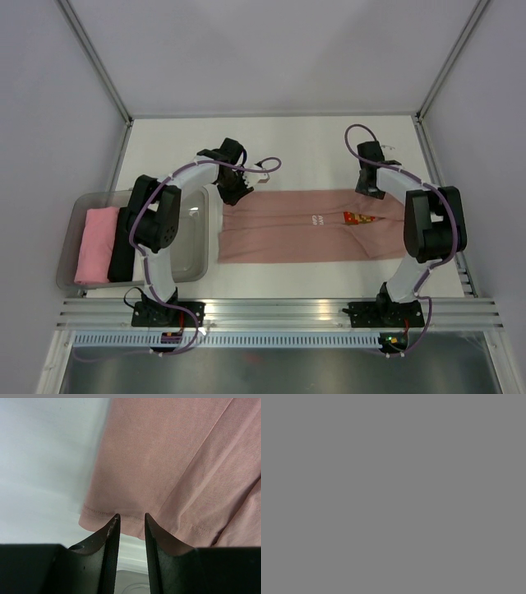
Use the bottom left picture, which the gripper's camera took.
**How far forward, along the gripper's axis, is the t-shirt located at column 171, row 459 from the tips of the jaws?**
The t-shirt located at column 171, row 459: 30 millimeters.

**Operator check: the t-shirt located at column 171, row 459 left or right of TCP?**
Right.

